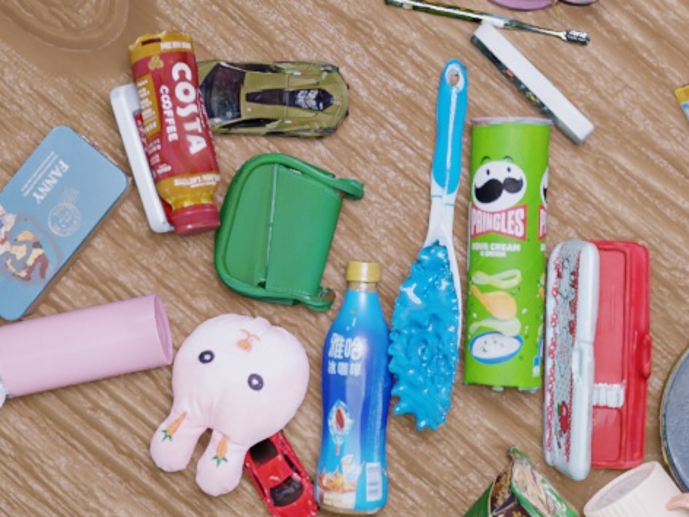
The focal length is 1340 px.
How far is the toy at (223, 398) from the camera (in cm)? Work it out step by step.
Edges: (286, 329), (200, 489)
Physical span ≈ 16.0 cm
Span in the image = √((286 - 200)² + (489 - 329)²) = 182 px
Distance = focal length · physical span / span in the image = 1340 · 16.0 / 182 = 117.8 cm
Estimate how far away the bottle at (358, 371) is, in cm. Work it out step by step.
Edges: (358, 261), (350, 513)
Physical span ≈ 22.2 cm
Span in the image = √((358 - 350)² + (513 - 261)²) = 252 px
Distance = focal length · physical span / span in the image = 1340 · 22.2 / 252 = 118.0 cm
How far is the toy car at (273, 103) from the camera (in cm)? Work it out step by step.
Edges: (203, 99), (348, 100)
Physical span ≈ 13.0 cm
Span in the image = √((348 - 203)² + (100 - 99)²) = 145 px
Distance = focal length · physical span / span in the image = 1340 · 13.0 / 145 = 120.1 cm
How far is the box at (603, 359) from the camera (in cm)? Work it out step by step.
Edges: (589, 240), (583, 478)
Physical span ≈ 20.4 cm
Span in the image = √((589 - 583)² + (478 - 240)²) = 238 px
Distance = focal length · physical span / span in the image = 1340 · 20.4 / 238 = 114.9 cm
